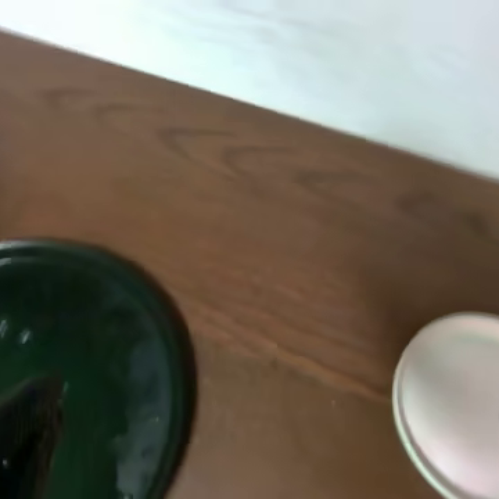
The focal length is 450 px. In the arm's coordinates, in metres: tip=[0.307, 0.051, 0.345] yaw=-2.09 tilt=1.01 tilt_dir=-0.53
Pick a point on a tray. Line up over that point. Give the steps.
Tray: pixel (112, 333)
Going straight down, the gripper lands: below the image
Error right in the image ≈ -0.160 m
Error up in the image ≈ 0.156 m
Image right, in the arm's axes = (cos(yaw), sin(yaw)) = (cos(-2.09), sin(-2.09)) = (-0.496, -0.868)
Image up, in the arm's axes = (-sin(yaw), cos(yaw)) = (0.868, -0.496)
Move = error right × image right + error up × image up = -0.160 × (-0.496, -0.868) + 0.156 × (0.868, -0.496) = (0.215, 0.062) m
Goal = tip + move = (0.307, 0.051) + (0.215, 0.062) = (0.522, 0.113) m
Distance to move = √(0.215² + 0.062²) = 0.224 m
Lined up before the move (within 0.02 m)? 0.224 ≥ 0.02, so no
